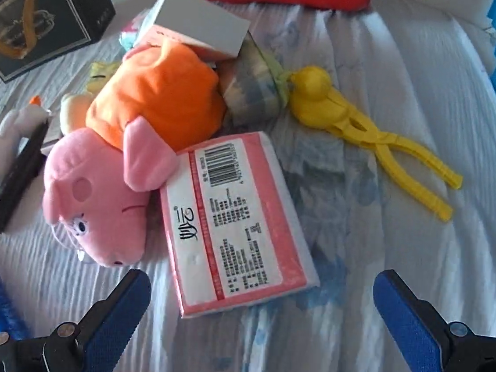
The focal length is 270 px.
Q1. Which edge should a side-to-side scan start from, left or right, if the pink tissue pack is meant to come ahead of the pink plush toy?
A1. right

Q2. Is the pink tissue pack the wrong answer to 'which is more to the right in this image, the pink tissue pack or the pink plush toy?'
A2. no

Q3. If the camera had to face the small black box at <66, 1> squarely, which way would it rotate, right or left?
A3. left

